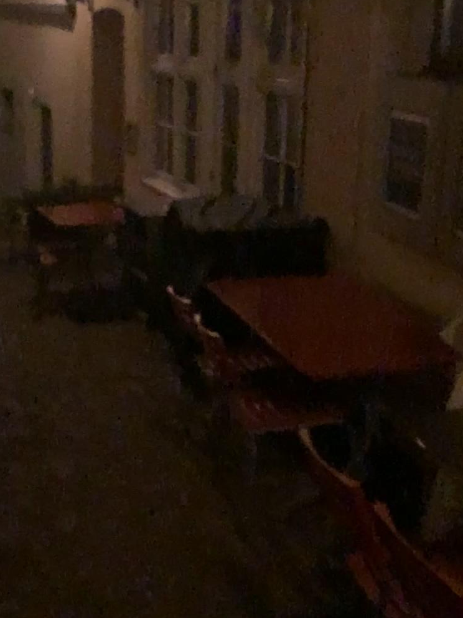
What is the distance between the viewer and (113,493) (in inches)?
161

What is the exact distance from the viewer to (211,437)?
4633mm

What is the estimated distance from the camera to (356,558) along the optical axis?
2336 millimetres

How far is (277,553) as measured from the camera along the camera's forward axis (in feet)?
11.6

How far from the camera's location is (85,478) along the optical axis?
13.9 ft

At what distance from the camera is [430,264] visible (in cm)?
429

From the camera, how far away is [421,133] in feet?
14.2

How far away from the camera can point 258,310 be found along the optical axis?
14.3 ft
